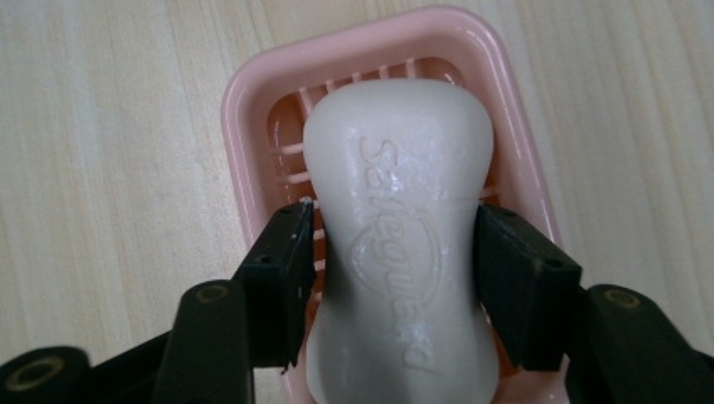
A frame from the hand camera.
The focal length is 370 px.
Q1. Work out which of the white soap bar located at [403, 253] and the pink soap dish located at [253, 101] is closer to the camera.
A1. The white soap bar is closest.

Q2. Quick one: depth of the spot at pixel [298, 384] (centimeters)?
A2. It's roughly 8.6 cm from the lens.

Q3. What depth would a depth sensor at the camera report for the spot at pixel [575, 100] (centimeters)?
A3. The depth is 13.1 cm.

